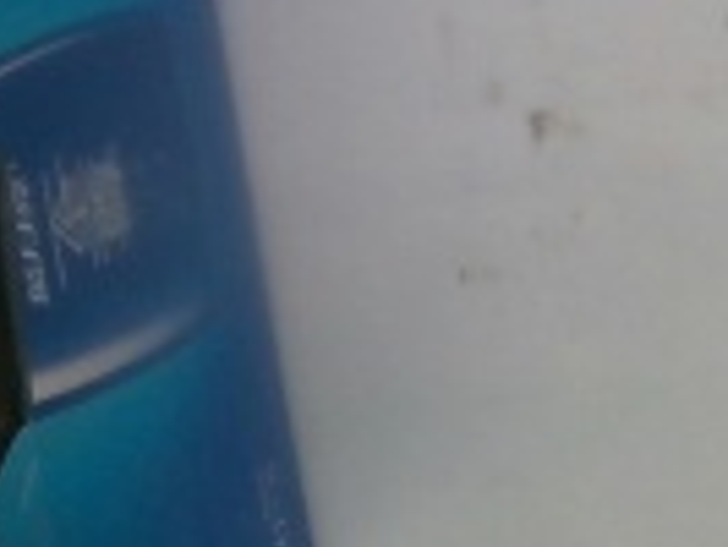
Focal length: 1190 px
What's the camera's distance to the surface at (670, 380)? Depth: 30.3cm.
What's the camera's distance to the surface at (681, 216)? Depth: 29.3cm.
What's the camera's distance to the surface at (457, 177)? Depth: 29.9cm.
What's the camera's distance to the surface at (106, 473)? Depth: 19.8cm.
